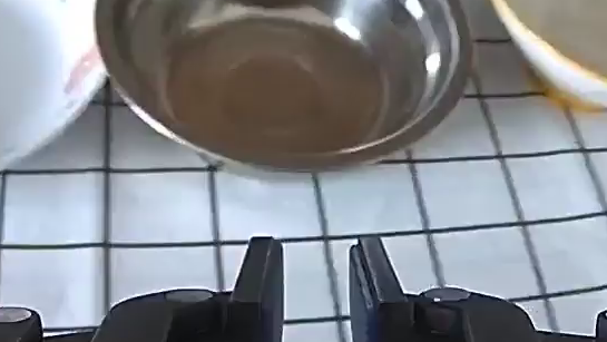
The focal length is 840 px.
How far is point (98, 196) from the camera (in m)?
0.364
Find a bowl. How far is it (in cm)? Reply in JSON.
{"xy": [272, 32], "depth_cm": 44.5}
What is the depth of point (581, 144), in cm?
42.4
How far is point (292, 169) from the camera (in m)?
0.328
